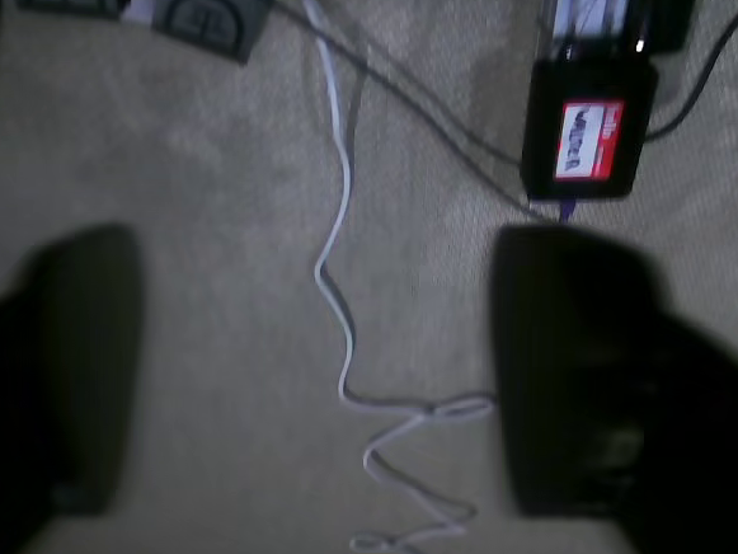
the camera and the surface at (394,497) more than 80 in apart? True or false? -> False.
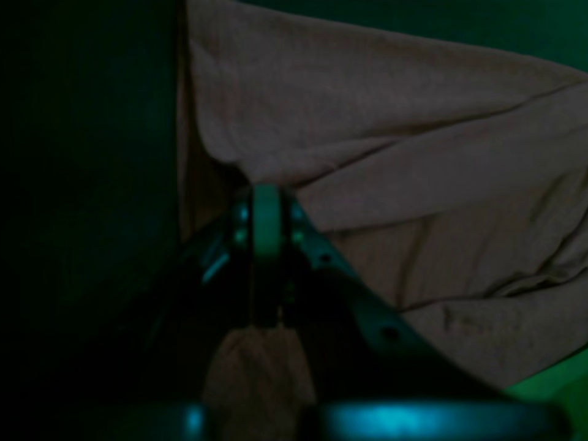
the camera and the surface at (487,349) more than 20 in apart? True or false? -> False.
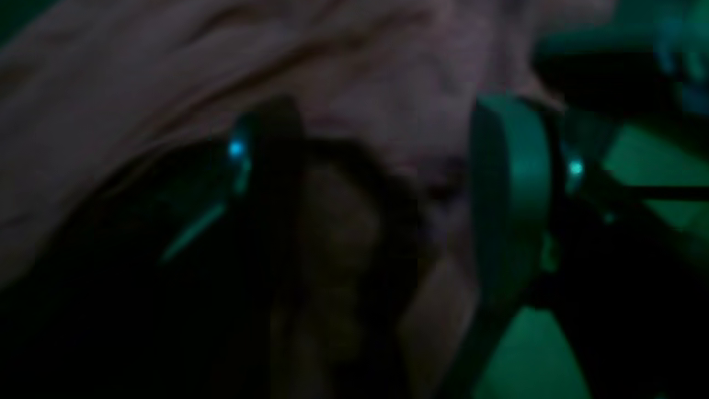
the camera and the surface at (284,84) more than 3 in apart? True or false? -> True.
